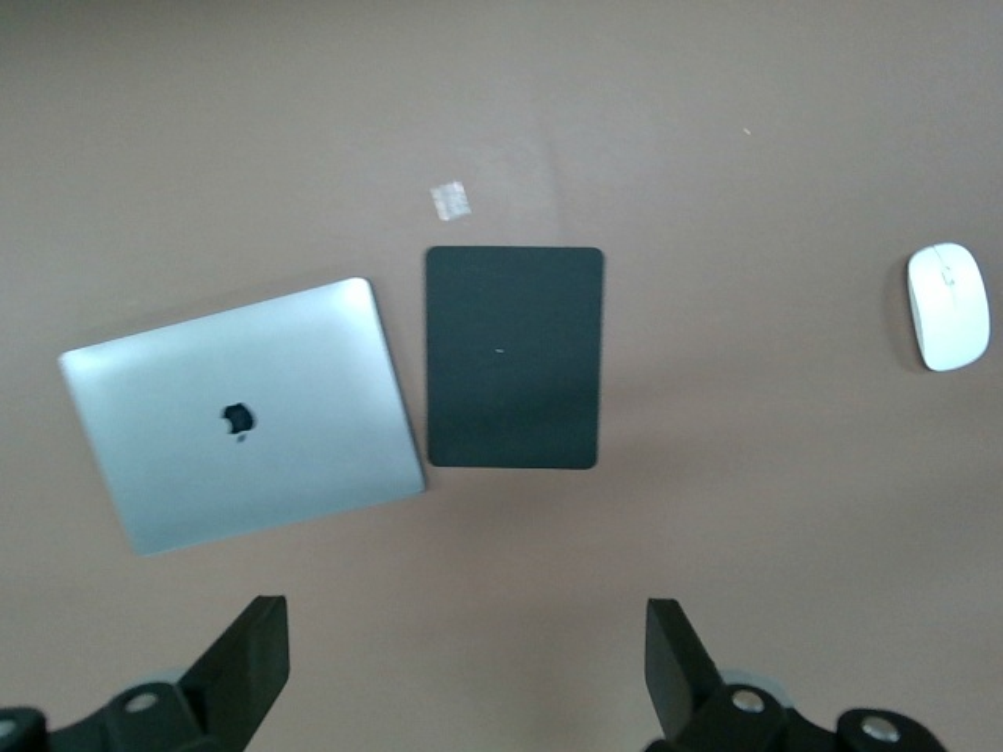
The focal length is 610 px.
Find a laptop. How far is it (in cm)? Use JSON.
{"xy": [256, 415], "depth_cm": 56.2}
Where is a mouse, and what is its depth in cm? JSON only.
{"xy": [948, 301], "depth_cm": 53.2}
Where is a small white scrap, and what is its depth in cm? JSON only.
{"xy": [450, 196], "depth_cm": 53.4}
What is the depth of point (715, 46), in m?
0.502
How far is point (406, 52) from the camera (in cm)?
51.0
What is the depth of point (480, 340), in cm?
55.9
